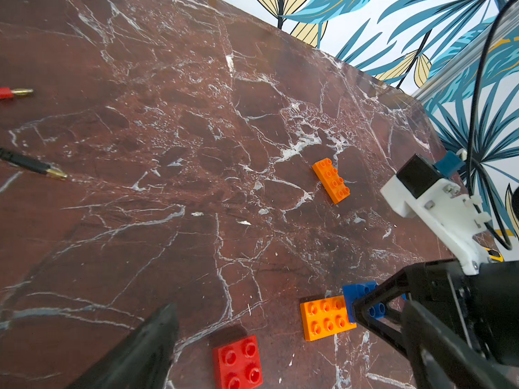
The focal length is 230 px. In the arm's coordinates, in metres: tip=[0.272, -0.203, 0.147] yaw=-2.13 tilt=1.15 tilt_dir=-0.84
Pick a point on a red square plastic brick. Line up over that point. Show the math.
Red square plastic brick: at (238, 368)
Spot straight below the gripper: (201, 331)
Offset right in the picture: about 0.027 m
Offset up in the picture: about -0.023 m
Picture right, in the arm's axes = (cos(yaw), sin(yaw)) = (cos(-2.13), sin(-2.13)) = (-0.531, -0.848)
Picture up, in the arm's axes = (-sin(yaw), cos(yaw)) = (0.848, -0.531)
Move = offset right * picture right + offset up * picture up = 0.027 * (-0.531, -0.848) + (-0.023) * (0.848, -0.531) = (-0.034, -0.011) m
Goal = tip + move = (0.272, -0.203) + (-0.034, -0.011) = (0.238, -0.214) m
Length of the move = sqrt((-0.034)^2 + (-0.011)^2) = 0.036 m
Already lined up (within 0.02 m)? 0.036 >= 0.02, so no
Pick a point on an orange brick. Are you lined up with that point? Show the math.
Orange brick: at (322, 313)
Spot straight below the gripper: (201, 331)
Offset right in the picture: about 0.118 m
Offset up in the picture: about 0.017 m
Picture right, in the arm's axes = (cos(yaw), sin(yaw)) = (cos(-2.13), sin(-2.13)) = (-0.531, -0.848)
Picture up, in the arm's axes = (-sin(yaw), cos(yaw)) = (0.848, -0.531)
Move = offset right * picture right + offset up * picture up = 0.118 * (-0.531, -0.848) + 0.017 * (0.848, -0.531) = (-0.048, -0.109) m
Goal = tip + move = (0.272, -0.203) + (-0.048, -0.109) = (0.224, -0.312) m
Length of the move = sqrt((-0.048)^2 + (-0.109)^2) = 0.119 m
Lined up (within 0.02 m)? 0.119 >= 0.02, so no
